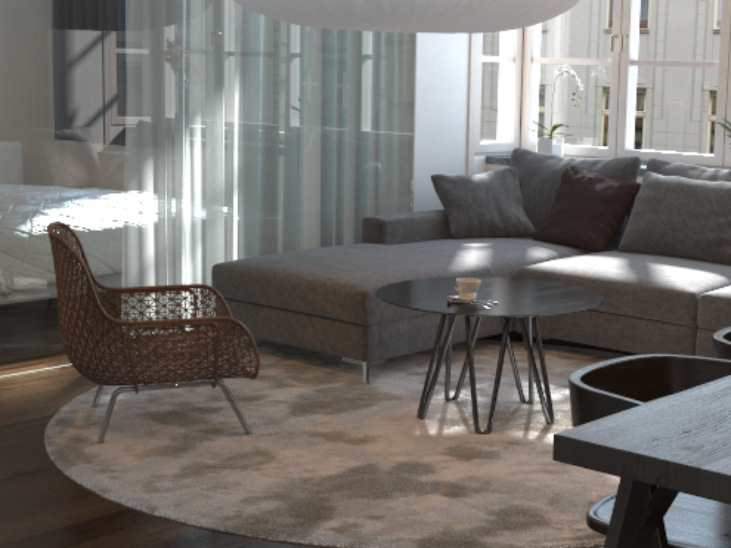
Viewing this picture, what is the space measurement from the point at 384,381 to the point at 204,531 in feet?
5.97

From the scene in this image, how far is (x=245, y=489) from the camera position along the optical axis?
404 cm

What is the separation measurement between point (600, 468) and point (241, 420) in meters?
2.63

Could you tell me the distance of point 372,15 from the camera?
15.6 feet

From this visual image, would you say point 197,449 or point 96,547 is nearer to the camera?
point 96,547

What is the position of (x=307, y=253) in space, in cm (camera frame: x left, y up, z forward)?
(26, 9, 609)

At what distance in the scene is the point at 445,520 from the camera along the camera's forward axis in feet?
12.3

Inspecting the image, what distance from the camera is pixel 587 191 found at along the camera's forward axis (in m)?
6.56

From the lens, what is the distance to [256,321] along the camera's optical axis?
5.82 m

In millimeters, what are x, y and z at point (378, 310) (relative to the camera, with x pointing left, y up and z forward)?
(-57, -152, 5385)

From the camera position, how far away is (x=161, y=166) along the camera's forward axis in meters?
5.96

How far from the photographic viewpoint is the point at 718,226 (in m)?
5.98

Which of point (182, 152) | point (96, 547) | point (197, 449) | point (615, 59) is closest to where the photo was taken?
point (96, 547)

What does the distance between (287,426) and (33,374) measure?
1.37 m

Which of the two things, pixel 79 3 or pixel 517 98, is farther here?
pixel 517 98

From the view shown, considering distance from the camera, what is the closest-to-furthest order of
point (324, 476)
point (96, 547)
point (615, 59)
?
1. point (96, 547)
2. point (324, 476)
3. point (615, 59)

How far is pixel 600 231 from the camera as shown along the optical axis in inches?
252

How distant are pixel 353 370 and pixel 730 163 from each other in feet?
8.32

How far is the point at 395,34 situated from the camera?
693 cm

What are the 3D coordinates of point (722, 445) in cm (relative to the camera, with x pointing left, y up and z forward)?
(-60, -29, 214)

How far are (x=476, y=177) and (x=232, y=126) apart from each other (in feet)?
4.57

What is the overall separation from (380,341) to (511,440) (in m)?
1.01

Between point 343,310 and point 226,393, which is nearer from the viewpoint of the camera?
point 226,393
